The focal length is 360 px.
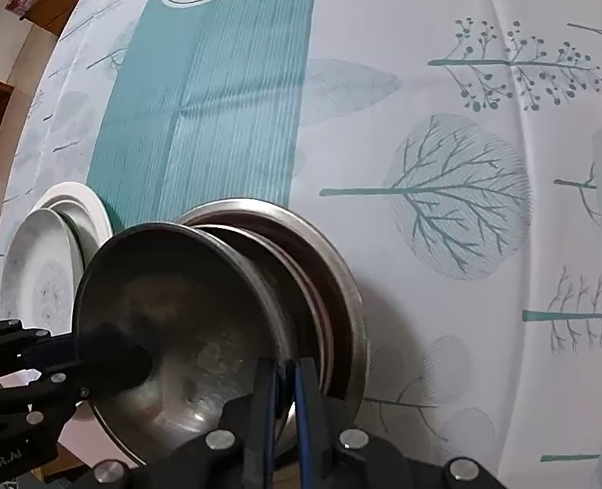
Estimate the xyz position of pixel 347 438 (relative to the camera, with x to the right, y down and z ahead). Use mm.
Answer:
(12, 46, 76)

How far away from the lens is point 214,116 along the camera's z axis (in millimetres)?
263

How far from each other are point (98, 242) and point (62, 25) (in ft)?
8.74

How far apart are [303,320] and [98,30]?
1.664 ft

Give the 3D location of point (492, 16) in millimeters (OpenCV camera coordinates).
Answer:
(139, -168, 195)

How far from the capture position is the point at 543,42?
17.9 centimetres

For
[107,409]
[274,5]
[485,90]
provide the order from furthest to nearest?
[274,5] → [485,90] → [107,409]

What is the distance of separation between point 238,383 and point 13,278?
0.34 m

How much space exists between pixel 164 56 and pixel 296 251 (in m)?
0.28

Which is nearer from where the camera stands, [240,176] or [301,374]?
[301,374]

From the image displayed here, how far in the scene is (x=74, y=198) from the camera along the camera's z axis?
292mm

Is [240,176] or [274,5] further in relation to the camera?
[274,5]

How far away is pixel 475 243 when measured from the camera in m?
0.18

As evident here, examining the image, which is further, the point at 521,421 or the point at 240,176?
the point at 240,176

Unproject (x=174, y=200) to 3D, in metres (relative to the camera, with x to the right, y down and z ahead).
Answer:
(-0.096, -0.035, 0.262)

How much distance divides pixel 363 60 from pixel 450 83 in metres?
0.06

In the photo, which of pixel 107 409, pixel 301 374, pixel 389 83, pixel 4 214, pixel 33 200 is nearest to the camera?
pixel 301 374

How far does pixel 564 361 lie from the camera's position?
0.15 meters

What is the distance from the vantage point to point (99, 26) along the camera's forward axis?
38.7cm

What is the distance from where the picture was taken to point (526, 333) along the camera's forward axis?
0.16m

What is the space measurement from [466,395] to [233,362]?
125 mm

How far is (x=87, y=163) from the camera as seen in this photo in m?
0.32

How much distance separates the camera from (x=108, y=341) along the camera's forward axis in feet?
0.49
